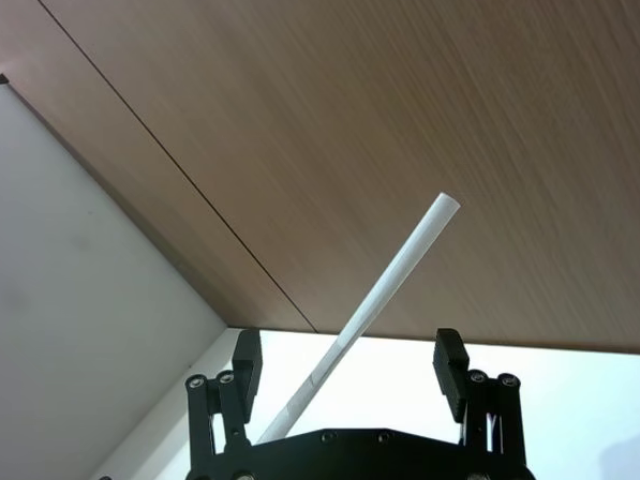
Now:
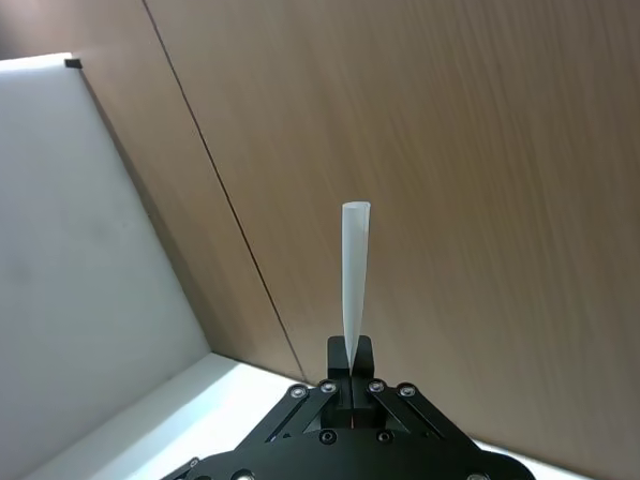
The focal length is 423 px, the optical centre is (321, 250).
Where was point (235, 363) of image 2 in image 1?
hidden
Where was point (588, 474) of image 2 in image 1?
[591, 350]
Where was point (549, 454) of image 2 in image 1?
[551, 341]
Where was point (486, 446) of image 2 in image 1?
[491, 349]
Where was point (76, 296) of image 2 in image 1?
[79, 309]
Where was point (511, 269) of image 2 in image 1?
[459, 161]
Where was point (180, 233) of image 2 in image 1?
[158, 221]
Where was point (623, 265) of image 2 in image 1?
[565, 121]
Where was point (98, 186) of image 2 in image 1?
[66, 198]
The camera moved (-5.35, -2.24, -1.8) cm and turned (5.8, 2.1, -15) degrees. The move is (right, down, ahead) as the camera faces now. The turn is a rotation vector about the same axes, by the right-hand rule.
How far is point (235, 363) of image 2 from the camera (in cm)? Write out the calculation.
Match in image 1: hidden, so can't triangulate
Estimated depth: about 86.1 cm
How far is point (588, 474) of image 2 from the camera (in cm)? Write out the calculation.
Match in image 1: (591, 350)
Lens distortion: small
Without the rotation = (591, 350) rotated by (-5.8, -2.1, 15) degrees = (539, 460)
Shift in x = 539 - 588 = -49 px
Pixels from centre = 539 - 321 = 218 px
Depth = (focal length * move right - pixels from centre * move ahead) / shift = (423 * (-5.35) - 218 * (-1.8)) / (-49) = (-2263.05 - (-392.4)) / (-49) = -1870.65 / (-49) = 38.2 cm
